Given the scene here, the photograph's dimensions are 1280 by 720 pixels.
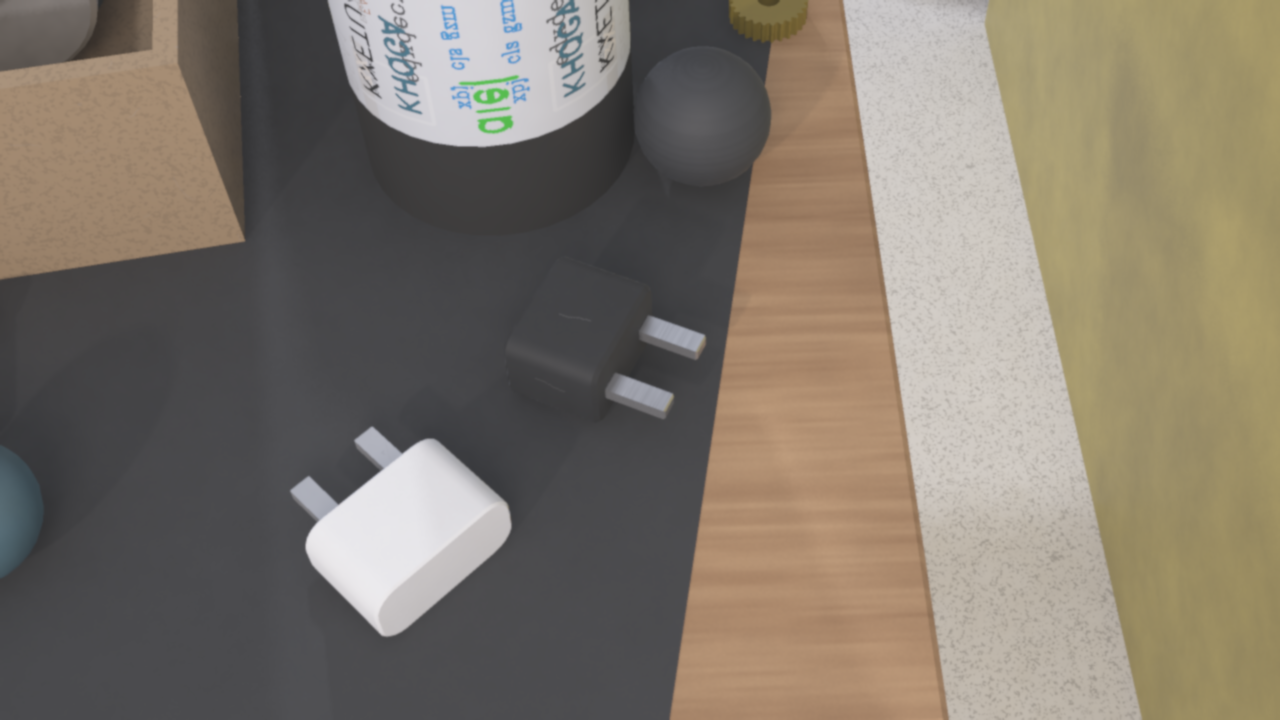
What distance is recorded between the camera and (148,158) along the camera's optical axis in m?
0.43

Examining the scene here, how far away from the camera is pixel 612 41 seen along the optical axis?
433mm

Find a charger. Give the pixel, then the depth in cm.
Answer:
[403, 531], 37.9 cm

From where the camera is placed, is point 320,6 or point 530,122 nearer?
point 530,122

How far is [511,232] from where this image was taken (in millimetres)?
465

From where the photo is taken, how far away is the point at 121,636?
38.9cm

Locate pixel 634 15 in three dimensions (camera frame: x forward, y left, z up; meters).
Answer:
(0.523, 0.002, 0.121)

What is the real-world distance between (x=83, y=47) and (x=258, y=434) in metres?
0.17

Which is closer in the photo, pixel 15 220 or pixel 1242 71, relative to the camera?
pixel 15 220

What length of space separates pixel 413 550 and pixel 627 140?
0.16 meters

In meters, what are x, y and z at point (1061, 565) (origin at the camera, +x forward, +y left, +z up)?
(1.154, -0.327, -0.159)

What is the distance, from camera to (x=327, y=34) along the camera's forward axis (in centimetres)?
52.2

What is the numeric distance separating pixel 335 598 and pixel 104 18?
0.25 m

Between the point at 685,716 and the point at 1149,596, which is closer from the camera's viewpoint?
the point at 685,716

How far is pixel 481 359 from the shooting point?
0.44m

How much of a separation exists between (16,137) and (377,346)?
4.55 inches

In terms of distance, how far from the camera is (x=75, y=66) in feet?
1.34

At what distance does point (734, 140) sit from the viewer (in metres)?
0.45
